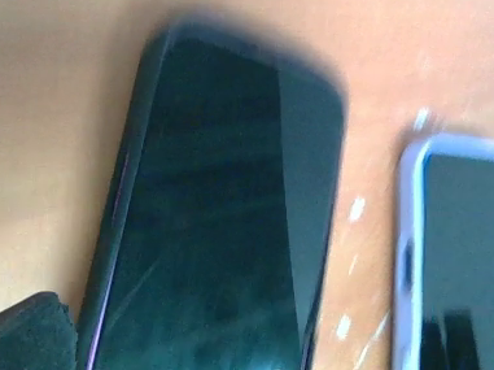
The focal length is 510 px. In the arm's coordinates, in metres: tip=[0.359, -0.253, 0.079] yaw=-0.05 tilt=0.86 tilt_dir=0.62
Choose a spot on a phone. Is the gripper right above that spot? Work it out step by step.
Phone: pixel (196, 327)
Where the gripper would land: (167, 275)
Offset right in the image: about 0.010 m
Offset up in the image: about -0.016 m
Image right, in the arm's axes = (cos(yaw), sin(yaw)) = (cos(-0.05), sin(-0.05)) = (0.999, -0.050)
Image up, in the arm's axes = (-sin(yaw), cos(yaw)) = (0.050, 0.999)
Move = offset right * image right + offset up * image up = 0.010 * (0.999, -0.050) + (-0.016) * (0.050, 0.999) = (0.009, -0.016) m
New position = tip + move = (0.359, -0.253) + (0.009, -0.016) = (0.368, -0.269) m
Length of the move = sqrt(0.009^2 + (-0.016)^2) = 0.018 m
Lined up (within 0.02 m)? 0.018 < 0.02, so yes
